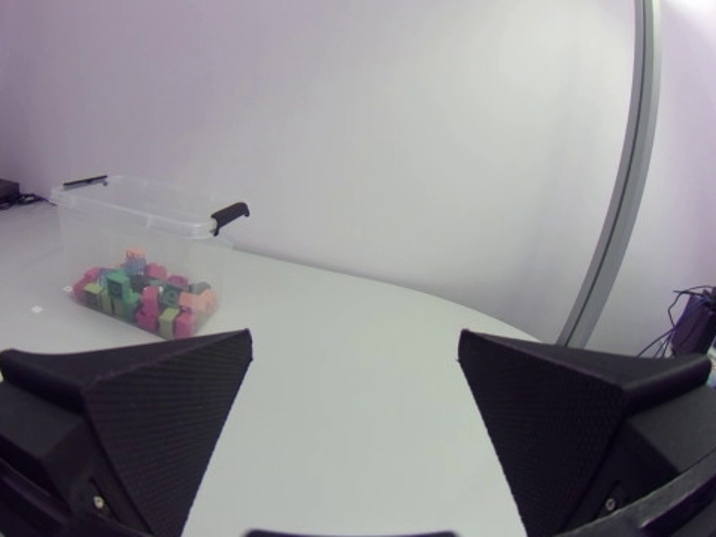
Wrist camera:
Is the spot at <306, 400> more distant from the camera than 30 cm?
yep
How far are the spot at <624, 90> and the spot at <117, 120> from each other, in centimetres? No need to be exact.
142 cm
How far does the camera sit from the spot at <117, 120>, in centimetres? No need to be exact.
68 cm
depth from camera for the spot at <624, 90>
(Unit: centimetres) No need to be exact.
64 cm
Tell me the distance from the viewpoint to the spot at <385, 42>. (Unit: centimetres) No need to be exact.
64 cm
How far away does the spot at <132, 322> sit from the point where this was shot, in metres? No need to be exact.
0.40 m
